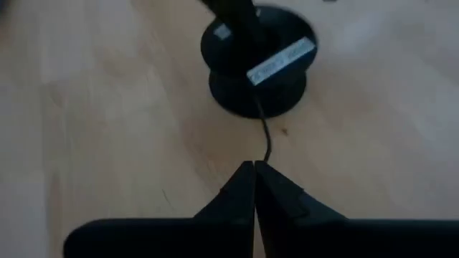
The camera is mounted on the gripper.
Input: Project the fingertip-to-small black spool near 237,47 vector onto the approach axis: how long is it?
Output: 2.1 inches
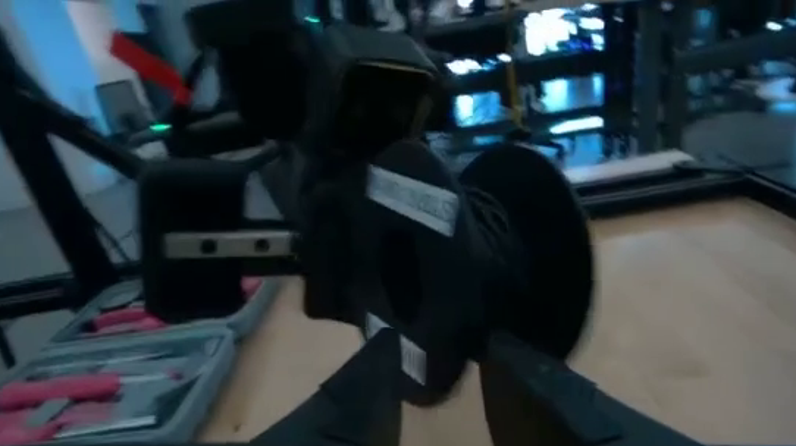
Input: Project the fingertip-to-disc near 542,308 vector onto the approach axis: how long is it?
Output: 0.4 inches
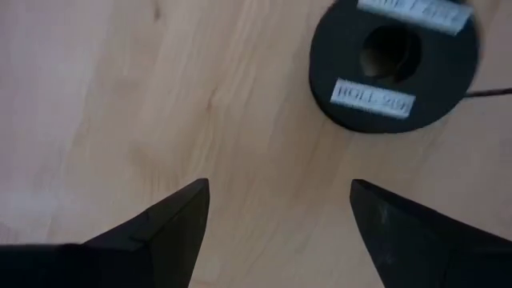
Input: Project the fingertip-to-round black spool near 426,69 vector onto the approach axis: how long is it?
Output: 0.6 inches
